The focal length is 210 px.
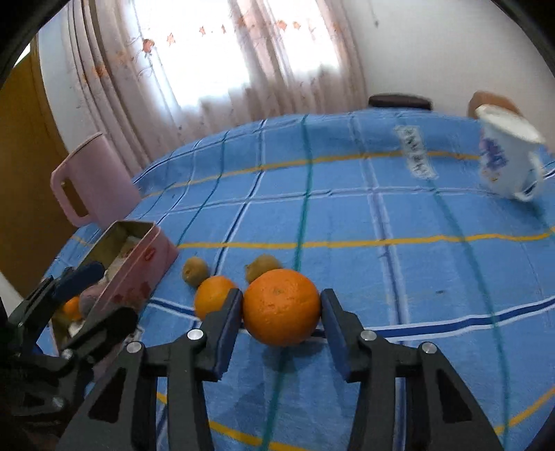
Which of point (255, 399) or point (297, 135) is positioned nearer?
point (255, 399)

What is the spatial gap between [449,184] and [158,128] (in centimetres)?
114.6

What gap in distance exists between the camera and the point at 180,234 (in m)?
0.259

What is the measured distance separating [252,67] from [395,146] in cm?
123.2

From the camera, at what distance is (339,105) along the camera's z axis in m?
1.619

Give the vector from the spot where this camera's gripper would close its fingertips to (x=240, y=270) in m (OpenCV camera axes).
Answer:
(-0.036, -0.009, 0.055)

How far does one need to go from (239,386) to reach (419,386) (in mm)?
107

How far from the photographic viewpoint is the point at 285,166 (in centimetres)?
30.1

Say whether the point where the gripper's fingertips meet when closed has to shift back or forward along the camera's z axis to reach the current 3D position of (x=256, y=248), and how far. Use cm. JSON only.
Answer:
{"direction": "forward", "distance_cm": 7.0}

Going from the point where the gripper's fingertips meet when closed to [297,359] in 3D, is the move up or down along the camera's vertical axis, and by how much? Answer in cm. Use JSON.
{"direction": "down", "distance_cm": 3.9}

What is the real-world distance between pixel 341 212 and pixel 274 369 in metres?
0.153

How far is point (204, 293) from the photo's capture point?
14.0 cm

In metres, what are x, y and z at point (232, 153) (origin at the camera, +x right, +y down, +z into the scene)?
(-0.081, -0.148, 0.342)

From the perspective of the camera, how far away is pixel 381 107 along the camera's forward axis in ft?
4.667

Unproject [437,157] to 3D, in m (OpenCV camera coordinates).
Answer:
(0.217, -0.112, 0.219)

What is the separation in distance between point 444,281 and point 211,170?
375mm

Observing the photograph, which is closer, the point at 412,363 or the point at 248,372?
the point at 412,363

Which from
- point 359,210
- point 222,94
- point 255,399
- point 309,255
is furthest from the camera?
point 222,94

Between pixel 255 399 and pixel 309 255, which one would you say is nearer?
pixel 255 399

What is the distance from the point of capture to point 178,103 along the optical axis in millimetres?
833

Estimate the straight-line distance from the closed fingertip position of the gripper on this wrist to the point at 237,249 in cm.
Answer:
9.1

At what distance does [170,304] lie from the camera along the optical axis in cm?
17.7

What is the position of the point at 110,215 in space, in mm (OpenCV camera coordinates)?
(-385, -53, 371)

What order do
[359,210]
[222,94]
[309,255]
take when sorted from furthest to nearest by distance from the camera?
[222,94]
[359,210]
[309,255]

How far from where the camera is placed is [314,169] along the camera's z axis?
0.276 metres

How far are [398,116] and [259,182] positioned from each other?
23.5 cm

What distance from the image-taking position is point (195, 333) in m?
0.075
